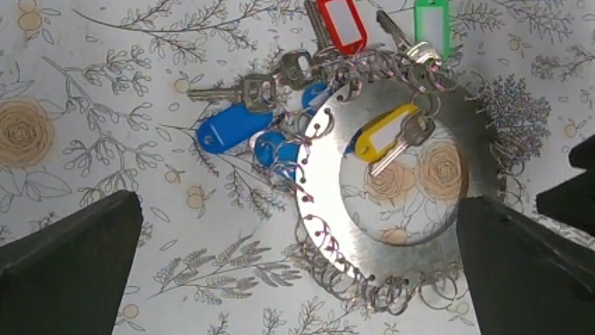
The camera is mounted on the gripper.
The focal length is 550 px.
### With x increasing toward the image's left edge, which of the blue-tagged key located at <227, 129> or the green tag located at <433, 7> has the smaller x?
the green tag

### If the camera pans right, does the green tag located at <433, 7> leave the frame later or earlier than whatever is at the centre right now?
later

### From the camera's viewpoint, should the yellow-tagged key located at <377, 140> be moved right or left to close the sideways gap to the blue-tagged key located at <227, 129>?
left

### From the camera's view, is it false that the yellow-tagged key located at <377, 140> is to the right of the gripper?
no

